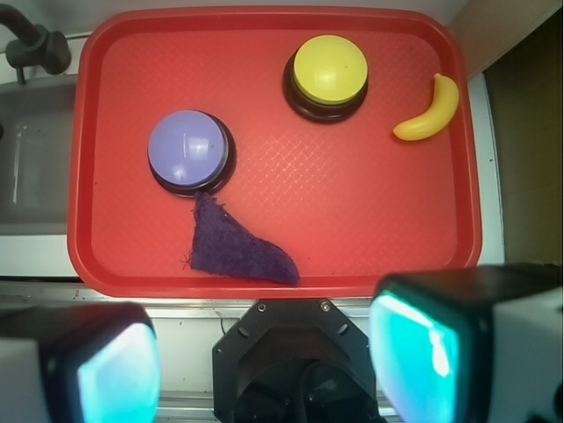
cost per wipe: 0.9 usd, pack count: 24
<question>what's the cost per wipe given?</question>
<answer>0.9 usd</answer>
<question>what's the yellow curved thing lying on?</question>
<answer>it's lying on the red tray.</answer>
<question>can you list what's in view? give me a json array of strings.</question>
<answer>["red tray", "purple button", "yellow button", "toy banana", "dark purple cloth", "grey faucet", "grey sink", "robot gripper"]</answer>
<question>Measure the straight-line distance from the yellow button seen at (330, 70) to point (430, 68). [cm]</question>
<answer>12.8cm.</answer>
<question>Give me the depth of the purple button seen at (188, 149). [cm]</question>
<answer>25.5cm.</answer>
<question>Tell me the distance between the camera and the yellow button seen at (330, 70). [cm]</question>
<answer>26.3cm.</answer>
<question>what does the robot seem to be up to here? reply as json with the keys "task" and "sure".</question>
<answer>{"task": "probably handling or pressing items on a tray, but nothing is being held yet", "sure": false}</answer>
